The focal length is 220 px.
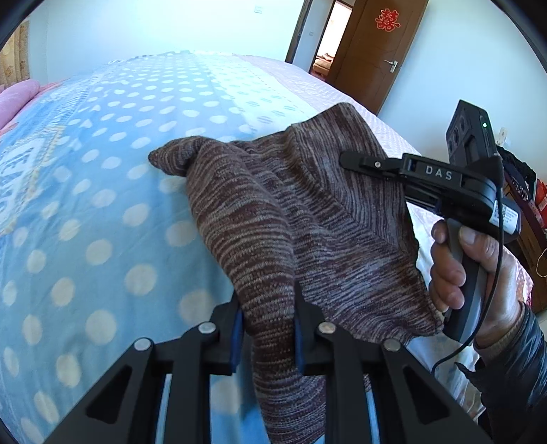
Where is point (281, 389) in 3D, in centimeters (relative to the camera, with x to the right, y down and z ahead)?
(0.5, 8.1, 8.2)

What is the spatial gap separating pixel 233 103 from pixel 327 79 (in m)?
2.68

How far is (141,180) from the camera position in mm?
197

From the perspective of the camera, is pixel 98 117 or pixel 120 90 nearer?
pixel 98 117

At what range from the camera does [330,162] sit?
210 mm

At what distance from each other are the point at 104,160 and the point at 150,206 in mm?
124

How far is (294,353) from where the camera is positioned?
8.5 cm

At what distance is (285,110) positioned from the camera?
0.41m

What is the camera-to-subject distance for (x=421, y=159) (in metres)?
0.15

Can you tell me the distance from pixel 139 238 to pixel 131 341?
8.9 centimetres

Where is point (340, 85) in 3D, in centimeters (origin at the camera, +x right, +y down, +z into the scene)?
(83.7, -170.3, 220.7)

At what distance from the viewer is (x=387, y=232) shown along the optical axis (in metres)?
0.19

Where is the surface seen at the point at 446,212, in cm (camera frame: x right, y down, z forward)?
(17.0, -1.2, 16.2)

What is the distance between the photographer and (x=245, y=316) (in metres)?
0.09

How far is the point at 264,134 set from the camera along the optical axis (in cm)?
31.4

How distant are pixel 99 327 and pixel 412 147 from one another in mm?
792

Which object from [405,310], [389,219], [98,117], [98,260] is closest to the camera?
[98,260]

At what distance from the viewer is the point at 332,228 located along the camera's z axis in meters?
0.18

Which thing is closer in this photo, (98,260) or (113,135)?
(98,260)

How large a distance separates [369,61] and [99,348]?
2.80 m

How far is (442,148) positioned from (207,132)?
2.17 metres

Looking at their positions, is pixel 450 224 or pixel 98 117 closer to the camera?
pixel 450 224

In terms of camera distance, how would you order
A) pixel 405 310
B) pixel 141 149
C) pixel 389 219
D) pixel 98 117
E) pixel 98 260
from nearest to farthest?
pixel 98 260 < pixel 405 310 < pixel 389 219 < pixel 141 149 < pixel 98 117
